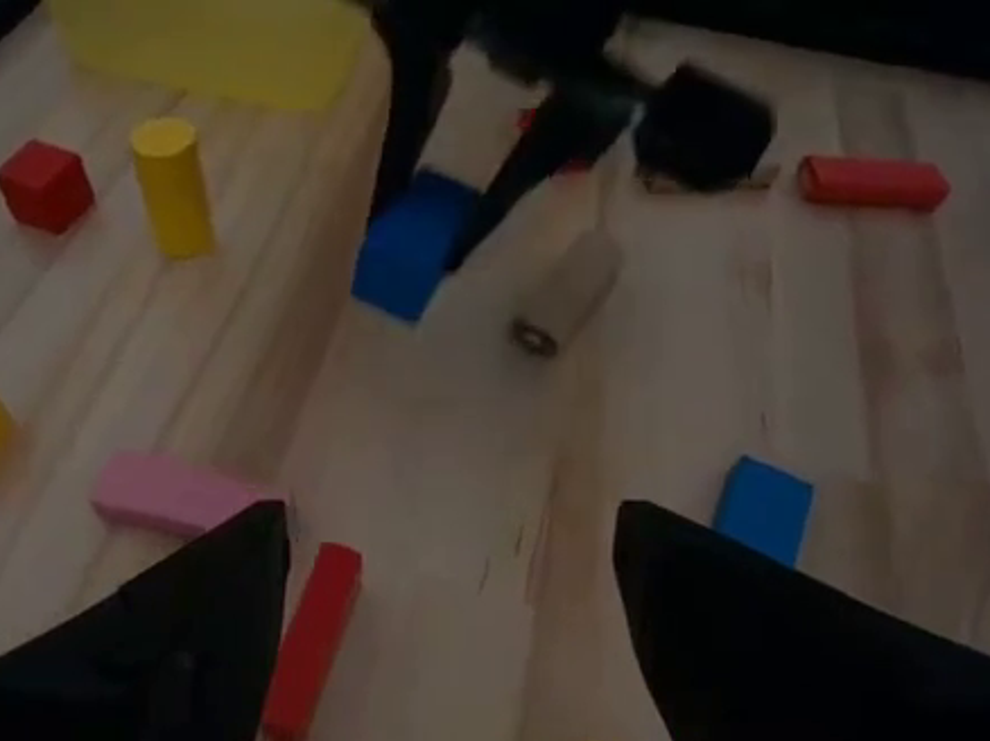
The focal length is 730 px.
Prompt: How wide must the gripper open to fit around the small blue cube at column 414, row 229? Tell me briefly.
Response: Just about 0.030 m.

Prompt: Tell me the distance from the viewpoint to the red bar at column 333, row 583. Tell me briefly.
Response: Somewhere near 0.245 m.

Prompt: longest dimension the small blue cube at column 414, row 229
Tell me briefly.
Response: Maybe 0.057 m.

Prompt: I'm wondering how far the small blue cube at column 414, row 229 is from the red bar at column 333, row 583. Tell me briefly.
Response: Looks like 0.130 m.

